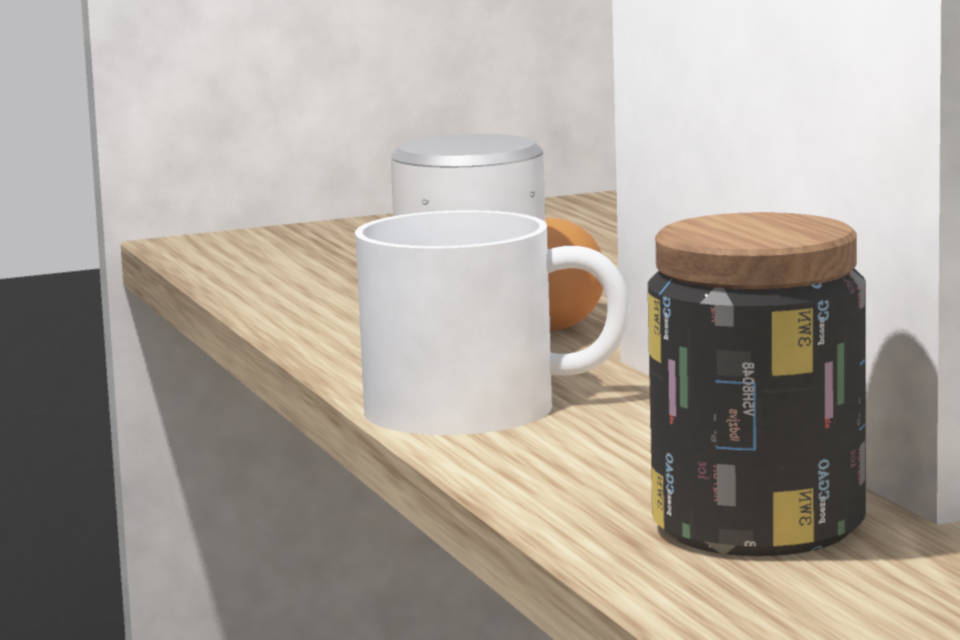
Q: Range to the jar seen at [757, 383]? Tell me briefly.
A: 925 mm from the camera.
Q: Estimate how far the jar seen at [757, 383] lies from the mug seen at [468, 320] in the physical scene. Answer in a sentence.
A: They're about 218 mm apart.
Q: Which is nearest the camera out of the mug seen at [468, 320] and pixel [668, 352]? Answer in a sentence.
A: That's pixel [668, 352].
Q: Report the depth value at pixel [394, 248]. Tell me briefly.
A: About 1113 mm from the camera.
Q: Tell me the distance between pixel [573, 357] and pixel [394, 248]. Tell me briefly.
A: 103 mm
